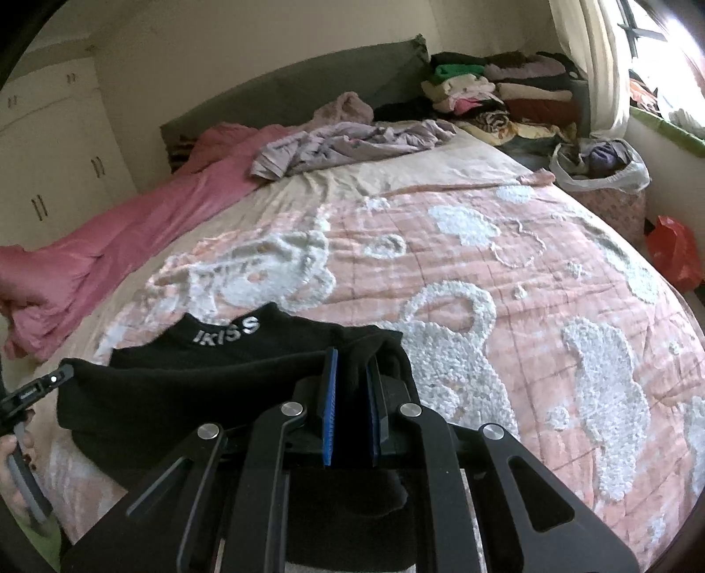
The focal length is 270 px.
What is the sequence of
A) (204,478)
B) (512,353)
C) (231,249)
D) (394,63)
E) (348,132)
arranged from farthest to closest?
(394,63) > (348,132) > (231,249) > (512,353) > (204,478)

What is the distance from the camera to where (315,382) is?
0.312ft

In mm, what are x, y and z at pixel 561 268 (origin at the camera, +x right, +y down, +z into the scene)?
(252, -25, 249)

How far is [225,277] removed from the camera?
0.410 metres

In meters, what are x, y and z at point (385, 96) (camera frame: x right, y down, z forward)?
(0.231, -1.257, 1.428)

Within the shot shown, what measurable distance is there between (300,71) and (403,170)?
1.470 metres

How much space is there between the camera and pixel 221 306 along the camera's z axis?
1.147ft

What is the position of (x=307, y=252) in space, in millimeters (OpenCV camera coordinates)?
(-64, -55, 400)

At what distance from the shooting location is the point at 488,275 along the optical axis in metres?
0.275

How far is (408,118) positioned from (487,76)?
22.66 inches

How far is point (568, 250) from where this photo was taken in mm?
269

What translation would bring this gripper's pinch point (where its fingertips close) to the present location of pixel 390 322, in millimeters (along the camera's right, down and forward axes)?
(38, -4, 131)

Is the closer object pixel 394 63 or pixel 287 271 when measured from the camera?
pixel 287 271

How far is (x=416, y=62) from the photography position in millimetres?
1302

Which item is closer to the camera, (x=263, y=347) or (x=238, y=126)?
(x=263, y=347)

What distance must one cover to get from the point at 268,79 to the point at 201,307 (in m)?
1.877

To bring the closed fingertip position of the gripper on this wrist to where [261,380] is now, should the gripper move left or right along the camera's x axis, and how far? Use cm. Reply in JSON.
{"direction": "left", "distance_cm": 5.2}

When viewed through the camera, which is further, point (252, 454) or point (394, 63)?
point (394, 63)

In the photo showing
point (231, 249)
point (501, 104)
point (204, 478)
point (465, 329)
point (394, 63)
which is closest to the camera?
point (204, 478)

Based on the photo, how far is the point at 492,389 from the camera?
0.177 meters

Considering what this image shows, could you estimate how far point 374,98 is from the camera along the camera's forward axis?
1.428 metres

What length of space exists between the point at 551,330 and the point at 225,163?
1.076 m

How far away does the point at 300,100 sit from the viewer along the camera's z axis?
4.726ft

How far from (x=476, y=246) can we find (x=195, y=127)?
213.3 centimetres

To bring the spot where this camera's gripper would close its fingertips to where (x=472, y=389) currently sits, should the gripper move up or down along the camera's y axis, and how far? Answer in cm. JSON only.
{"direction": "down", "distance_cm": 4.1}

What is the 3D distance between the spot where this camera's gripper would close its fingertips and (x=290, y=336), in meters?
0.147

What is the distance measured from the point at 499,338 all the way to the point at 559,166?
1.231 metres
